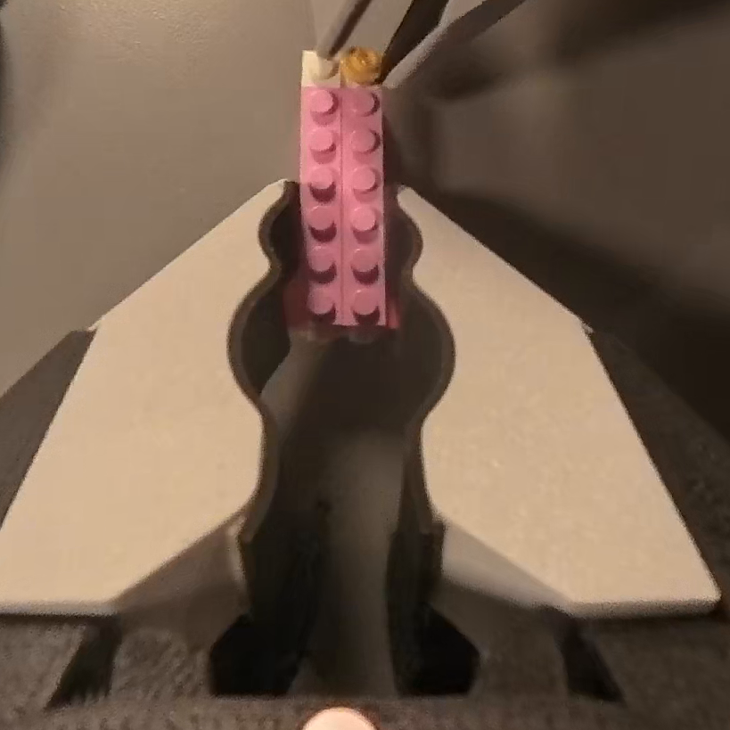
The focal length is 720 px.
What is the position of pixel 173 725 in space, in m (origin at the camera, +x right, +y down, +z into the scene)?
(-0.014, 0.025, 0.055)

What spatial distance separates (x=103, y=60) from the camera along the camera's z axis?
0.149 meters

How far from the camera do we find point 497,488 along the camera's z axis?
0.253ft

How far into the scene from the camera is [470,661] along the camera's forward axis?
14.4 centimetres

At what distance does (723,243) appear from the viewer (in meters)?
0.160

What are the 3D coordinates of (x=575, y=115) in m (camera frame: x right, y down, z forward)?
(0.048, -0.058, 0.160)

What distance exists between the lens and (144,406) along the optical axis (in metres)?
0.085

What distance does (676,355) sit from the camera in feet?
0.511

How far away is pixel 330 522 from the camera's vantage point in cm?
14.4

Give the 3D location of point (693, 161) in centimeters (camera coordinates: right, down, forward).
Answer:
(7.5, -4.8, 16.2)

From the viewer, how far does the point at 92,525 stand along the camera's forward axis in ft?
0.238

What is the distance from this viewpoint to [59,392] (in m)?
0.086
